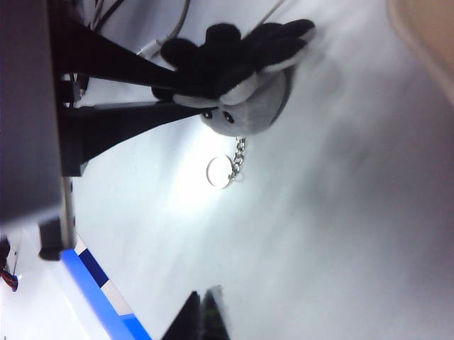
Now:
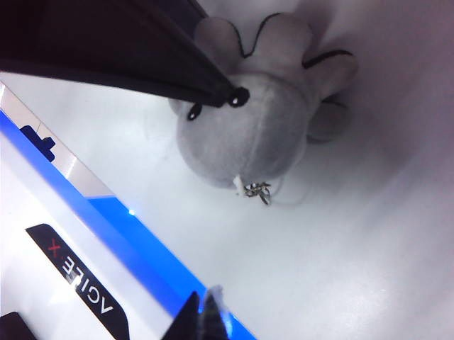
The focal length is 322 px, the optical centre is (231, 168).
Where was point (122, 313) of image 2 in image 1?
out of view
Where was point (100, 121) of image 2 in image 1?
[144, 272]
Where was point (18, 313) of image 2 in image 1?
out of view
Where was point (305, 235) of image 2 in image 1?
out of view
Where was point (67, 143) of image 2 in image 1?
[115, 287]
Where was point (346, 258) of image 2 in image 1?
out of view
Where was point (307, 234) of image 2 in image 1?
out of view
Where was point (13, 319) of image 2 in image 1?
out of view
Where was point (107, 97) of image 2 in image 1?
[151, 250]
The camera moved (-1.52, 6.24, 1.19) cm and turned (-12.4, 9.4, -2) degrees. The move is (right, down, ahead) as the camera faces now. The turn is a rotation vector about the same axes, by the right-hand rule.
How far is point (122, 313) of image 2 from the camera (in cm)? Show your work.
In image 1: out of view, so can't triangulate
Depth by eye: about 25.0 cm
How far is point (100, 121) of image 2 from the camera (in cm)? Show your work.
In image 1: (144, 272)
Lens distortion: small
With the camera's turn undone = (144, 272) rotated by (12.4, -9.4, 2) degrees = (87, 199)
Parallax in y = 199 - 121 = 78 px
Pixels from centre = 199 - 168 = 31 px
Depth = (focal length * move down - pixels from centre * move ahead) / parallax = (322 * 6.24 - 31 * 1.19) / 78 = (2009.28 - 36.89) / 78 = 1972.39 / 78 = 25.3 cm
